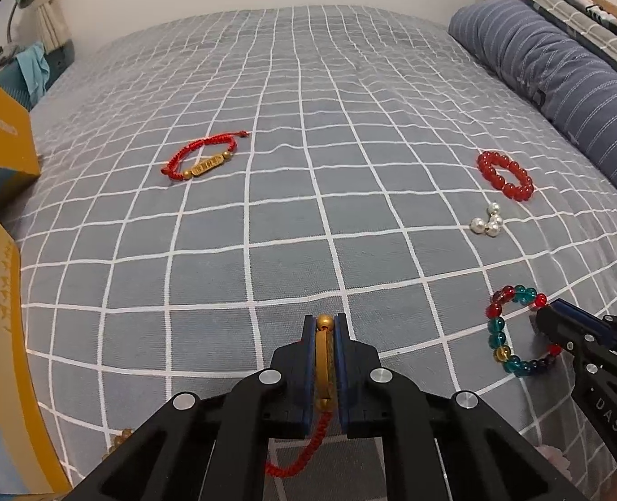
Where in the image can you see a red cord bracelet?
(323, 368)

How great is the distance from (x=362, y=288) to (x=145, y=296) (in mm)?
128

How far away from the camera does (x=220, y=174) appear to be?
0.208 meters

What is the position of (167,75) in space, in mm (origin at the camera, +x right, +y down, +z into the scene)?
(-288, -353, 420)

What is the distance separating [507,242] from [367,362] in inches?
6.65

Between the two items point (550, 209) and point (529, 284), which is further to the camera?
point (550, 209)

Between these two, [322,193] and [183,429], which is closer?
[183,429]

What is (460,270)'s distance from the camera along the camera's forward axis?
0.158 metres

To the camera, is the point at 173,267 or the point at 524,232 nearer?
the point at 173,267

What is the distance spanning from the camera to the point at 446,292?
0.489 feet

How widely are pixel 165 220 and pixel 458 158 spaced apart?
0.883 feet

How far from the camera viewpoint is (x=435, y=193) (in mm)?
200

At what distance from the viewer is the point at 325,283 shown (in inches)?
5.89

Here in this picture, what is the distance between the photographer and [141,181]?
20.7 centimetres

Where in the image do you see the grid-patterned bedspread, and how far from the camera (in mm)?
(280, 216), 178 mm

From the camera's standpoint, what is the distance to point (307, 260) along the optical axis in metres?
0.158

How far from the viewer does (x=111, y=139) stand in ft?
0.875

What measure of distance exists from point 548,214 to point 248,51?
2.004ft

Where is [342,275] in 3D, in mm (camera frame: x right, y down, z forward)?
(19, 14, 153)
